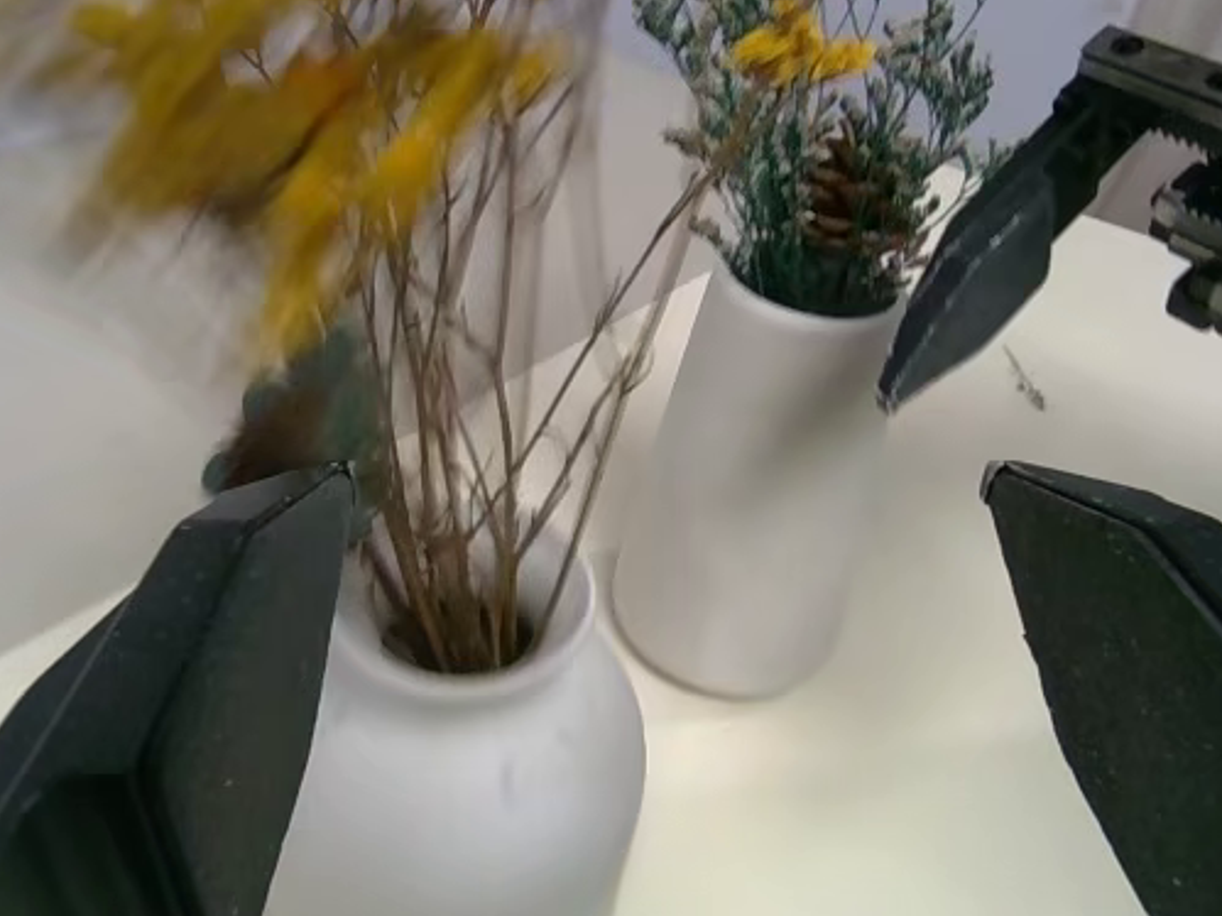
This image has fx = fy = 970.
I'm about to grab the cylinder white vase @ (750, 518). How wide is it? approximately 0.071 m
